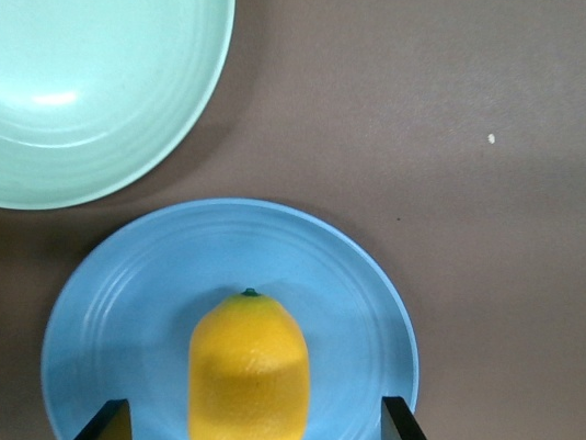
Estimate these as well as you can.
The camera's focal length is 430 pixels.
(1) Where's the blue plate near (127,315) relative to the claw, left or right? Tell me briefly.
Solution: Left for the blue plate near (127,315).
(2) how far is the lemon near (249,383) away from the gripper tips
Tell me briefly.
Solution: The lemon near (249,383) is 1.8 cm away.
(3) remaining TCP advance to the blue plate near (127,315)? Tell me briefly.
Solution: 6.5 cm in the pointing direction.
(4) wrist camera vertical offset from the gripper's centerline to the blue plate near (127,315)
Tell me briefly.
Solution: About 1.8 cm up.
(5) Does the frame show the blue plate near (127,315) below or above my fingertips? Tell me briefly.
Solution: In the frame, the blue plate near (127,315) is above the fingertips.
